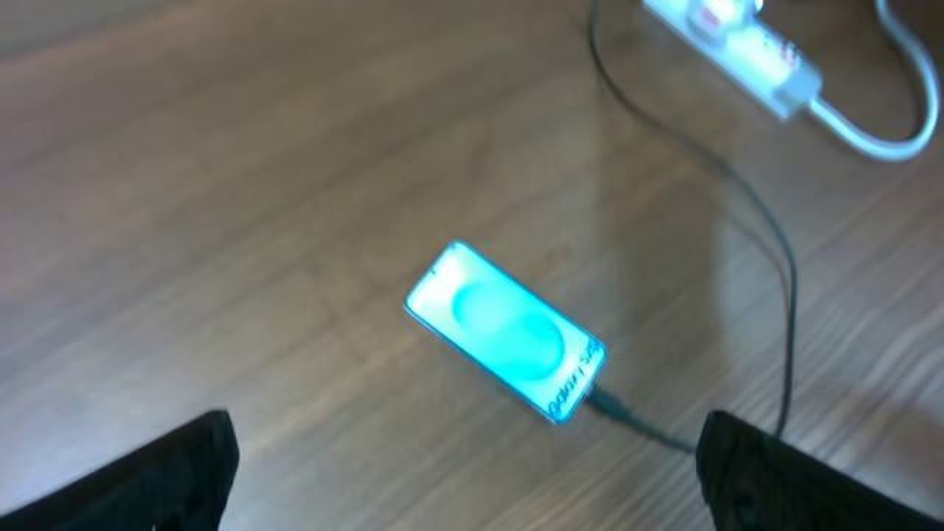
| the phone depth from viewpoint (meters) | 0.352 |
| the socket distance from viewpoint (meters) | 0.479 |
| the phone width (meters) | 0.067 |
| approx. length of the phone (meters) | 0.148 |
